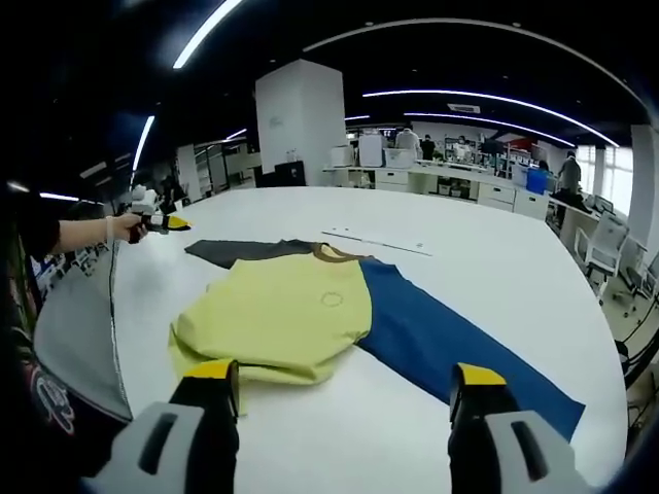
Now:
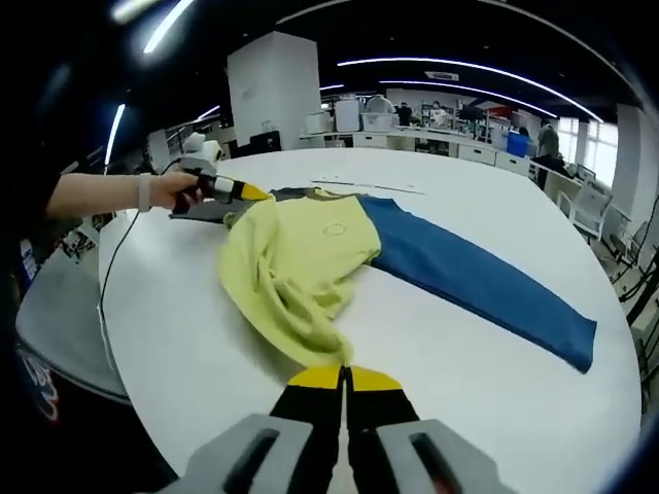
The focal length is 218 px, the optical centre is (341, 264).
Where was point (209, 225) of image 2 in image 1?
[219, 271]
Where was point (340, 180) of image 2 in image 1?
[349, 234]
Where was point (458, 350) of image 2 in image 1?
[419, 440]
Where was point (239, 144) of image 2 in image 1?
[264, 171]
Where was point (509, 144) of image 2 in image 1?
[528, 181]
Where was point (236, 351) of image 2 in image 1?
hidden
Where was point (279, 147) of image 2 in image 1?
[303, 178]
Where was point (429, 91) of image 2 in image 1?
[452, 123]
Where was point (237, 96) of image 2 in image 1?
[264, 122]
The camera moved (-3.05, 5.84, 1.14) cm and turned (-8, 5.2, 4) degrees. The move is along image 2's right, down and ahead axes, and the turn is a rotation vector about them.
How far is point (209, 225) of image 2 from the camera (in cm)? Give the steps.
Same point in image 1: (219, 271)
Lens distortion: too large to triangulate
Depth by eye ≈ 38.6 cm
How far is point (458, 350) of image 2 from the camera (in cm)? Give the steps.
Same point in image 1: (419, 440)
Lens distortion: too large to triangulate
Depth by eye ≈ 14.8 cm
